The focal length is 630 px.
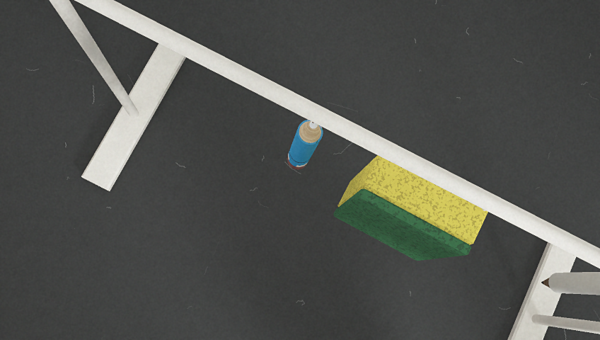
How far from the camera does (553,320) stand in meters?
0.597

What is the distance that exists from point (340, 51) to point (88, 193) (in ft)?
0.993

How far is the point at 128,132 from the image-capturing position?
637mm

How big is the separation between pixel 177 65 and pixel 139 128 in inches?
3.01

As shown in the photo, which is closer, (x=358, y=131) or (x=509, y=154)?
(x=358, y=131)

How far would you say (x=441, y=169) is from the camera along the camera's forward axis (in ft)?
1.127

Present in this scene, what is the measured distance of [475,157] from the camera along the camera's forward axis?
678 mm

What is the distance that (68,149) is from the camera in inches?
25.23

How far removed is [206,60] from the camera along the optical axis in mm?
342

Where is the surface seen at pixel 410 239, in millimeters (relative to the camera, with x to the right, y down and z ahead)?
(70, 44, 399)

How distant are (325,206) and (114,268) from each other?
22.0cm

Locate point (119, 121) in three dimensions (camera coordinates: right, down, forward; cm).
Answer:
(-18.2, -4.9, 63.8)

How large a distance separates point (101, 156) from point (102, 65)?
0.552 ft

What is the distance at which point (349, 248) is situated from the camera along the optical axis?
0.649 metres

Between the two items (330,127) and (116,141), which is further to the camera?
(116,141)

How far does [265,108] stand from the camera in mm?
667

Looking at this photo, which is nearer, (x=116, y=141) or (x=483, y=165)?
(x=116, y=141)

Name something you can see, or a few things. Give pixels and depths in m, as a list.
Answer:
- sponge [410,212]: 0.359 m
